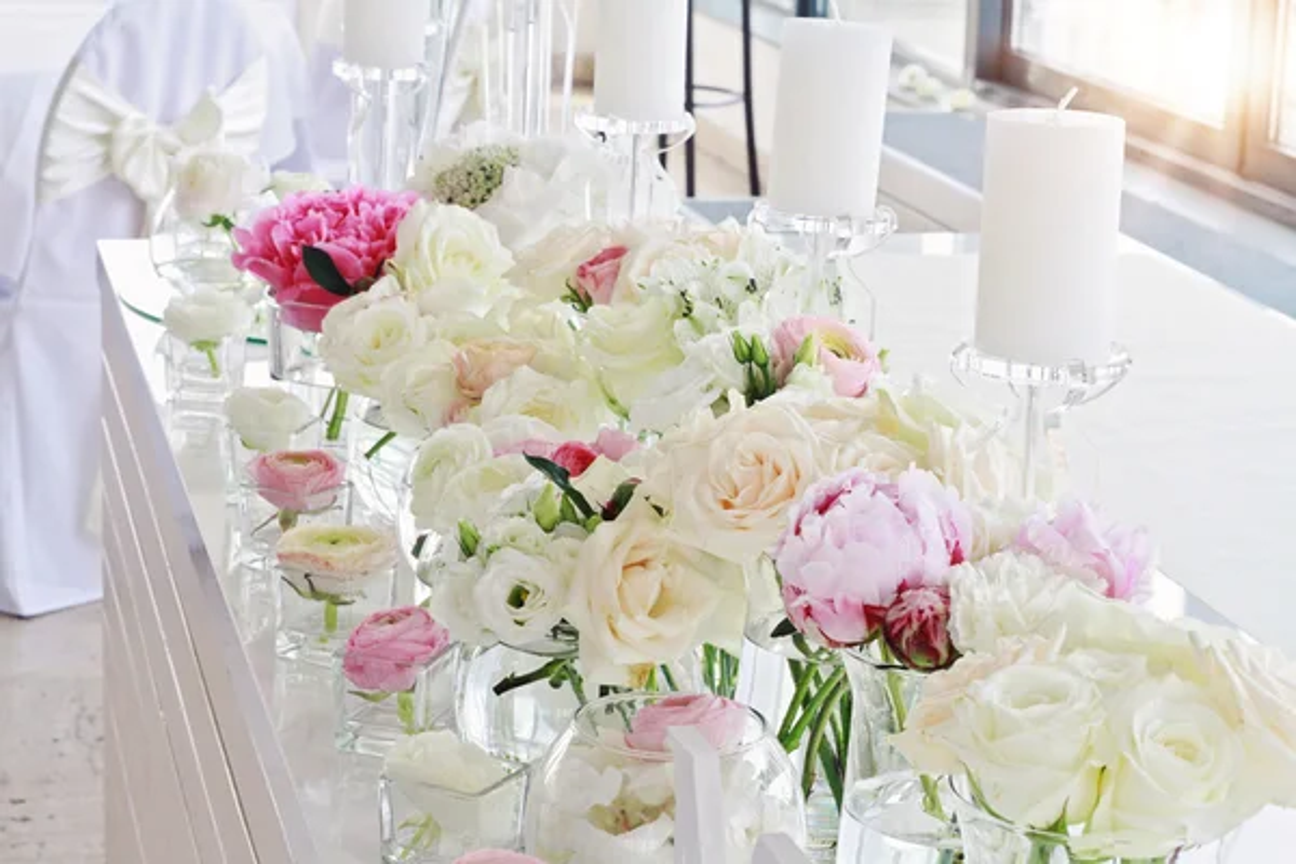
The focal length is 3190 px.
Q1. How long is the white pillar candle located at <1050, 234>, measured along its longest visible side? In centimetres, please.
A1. 12.4

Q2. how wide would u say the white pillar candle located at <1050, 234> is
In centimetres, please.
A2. 6.7

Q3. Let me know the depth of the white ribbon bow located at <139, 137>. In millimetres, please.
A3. 3823

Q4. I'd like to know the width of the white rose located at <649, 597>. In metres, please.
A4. 0.077

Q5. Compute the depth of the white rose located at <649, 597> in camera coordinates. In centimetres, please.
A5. 141.3

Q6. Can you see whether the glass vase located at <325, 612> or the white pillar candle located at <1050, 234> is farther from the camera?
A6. glass vase

